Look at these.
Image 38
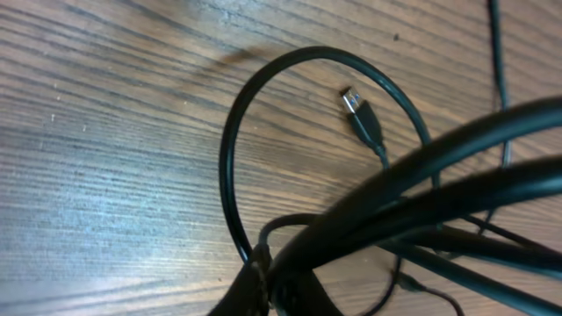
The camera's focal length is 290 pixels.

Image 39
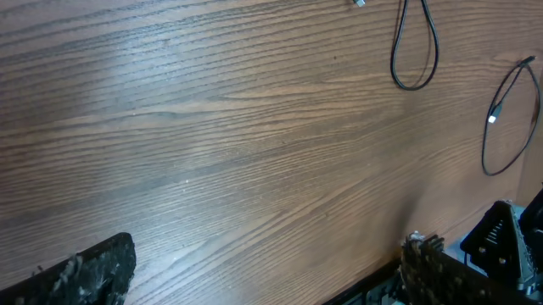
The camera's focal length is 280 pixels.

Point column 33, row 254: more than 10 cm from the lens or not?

Yep

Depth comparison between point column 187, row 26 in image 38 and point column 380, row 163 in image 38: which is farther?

Point column 380, row 163 in image 38 lies farther out.

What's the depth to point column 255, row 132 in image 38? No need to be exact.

Point column 255, row 132 in image 38 sits about 17 cm away.

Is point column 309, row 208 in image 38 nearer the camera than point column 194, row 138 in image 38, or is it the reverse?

It looks like point column 194, row 138 in image 38 is nearer.

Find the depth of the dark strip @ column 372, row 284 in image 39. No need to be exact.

I'd estimate 50 cm.

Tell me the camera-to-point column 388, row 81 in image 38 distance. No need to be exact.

About 18 cm from the camera.

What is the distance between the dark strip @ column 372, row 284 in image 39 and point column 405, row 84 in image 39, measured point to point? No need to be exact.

Around 36 cm, point to point.

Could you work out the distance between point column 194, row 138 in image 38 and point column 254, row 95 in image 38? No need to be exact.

Estimated: 4 cm.

